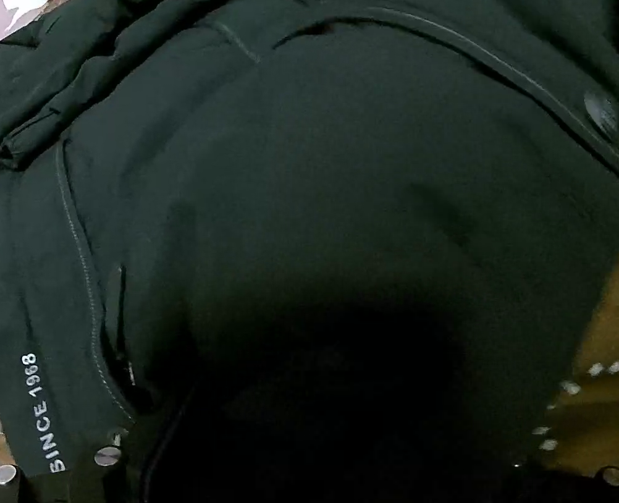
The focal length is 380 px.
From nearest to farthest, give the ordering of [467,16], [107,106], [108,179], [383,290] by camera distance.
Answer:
[383,290] → [467,16] → [108,179] → [107,106]

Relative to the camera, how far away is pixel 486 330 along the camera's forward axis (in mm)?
88

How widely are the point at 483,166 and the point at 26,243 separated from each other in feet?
0.637

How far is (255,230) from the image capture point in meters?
0.106

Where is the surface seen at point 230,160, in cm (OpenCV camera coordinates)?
(-2.6, -3.0, 12.1)

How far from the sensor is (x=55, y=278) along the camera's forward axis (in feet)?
0.444

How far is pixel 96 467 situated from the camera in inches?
2.57

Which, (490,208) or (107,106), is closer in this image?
(490,208)

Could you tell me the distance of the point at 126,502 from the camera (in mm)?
61

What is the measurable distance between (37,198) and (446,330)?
0.196 m

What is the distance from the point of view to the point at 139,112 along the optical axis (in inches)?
6.37

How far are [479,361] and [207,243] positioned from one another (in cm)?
8.4

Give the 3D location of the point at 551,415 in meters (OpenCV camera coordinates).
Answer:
(0.070, 0.045, 0.085)

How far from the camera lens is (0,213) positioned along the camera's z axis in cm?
16.1

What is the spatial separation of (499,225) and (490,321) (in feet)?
0.086

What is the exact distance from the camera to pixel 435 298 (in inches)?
3.56

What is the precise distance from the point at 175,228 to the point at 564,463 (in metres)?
0.143

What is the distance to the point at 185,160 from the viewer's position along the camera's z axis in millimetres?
131

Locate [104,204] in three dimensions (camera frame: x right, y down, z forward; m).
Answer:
(-0.088, -0.022, 0.145)

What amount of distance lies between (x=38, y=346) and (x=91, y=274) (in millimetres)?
40

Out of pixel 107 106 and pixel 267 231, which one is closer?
pixel 267 231

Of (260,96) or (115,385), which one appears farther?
(260,96)

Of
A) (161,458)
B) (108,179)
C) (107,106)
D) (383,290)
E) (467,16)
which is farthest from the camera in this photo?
(107,106)
